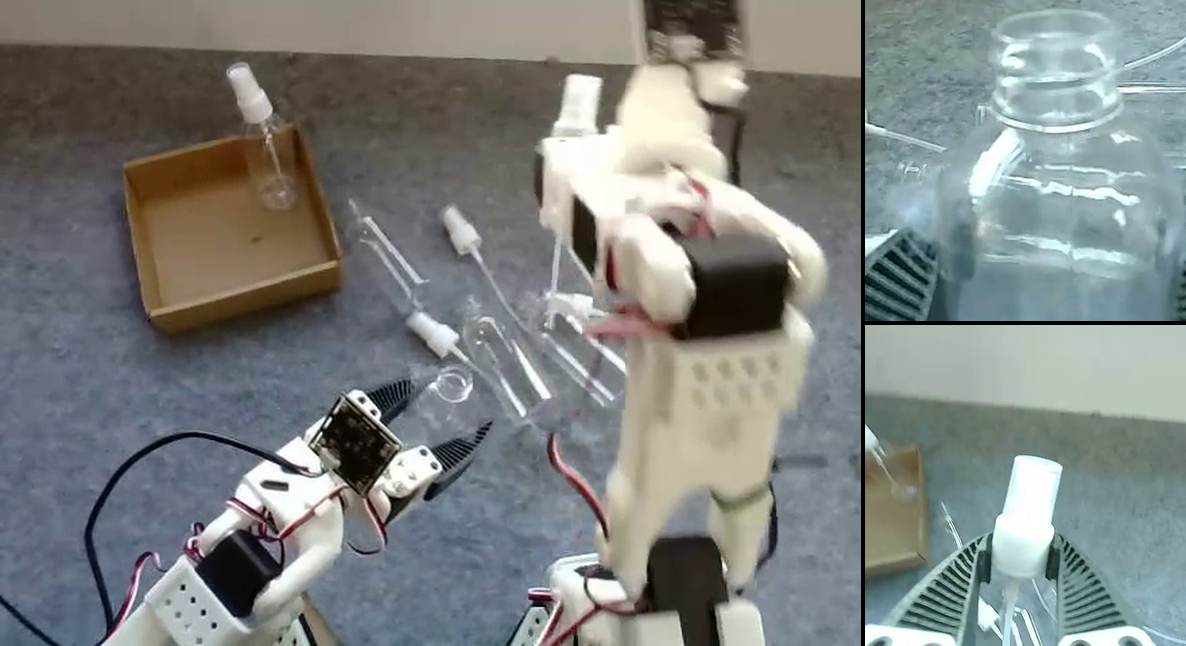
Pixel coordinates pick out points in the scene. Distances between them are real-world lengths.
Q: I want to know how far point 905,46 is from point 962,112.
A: Roughly 8.1 centimeters
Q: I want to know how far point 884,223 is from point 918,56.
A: Roughly 13.2 centimeters
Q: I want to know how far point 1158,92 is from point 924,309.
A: Roughly 24.0 centimeters
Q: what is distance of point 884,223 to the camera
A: Roughly 25.8 centimeters
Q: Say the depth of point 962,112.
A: Roughly 30.8 centimeters
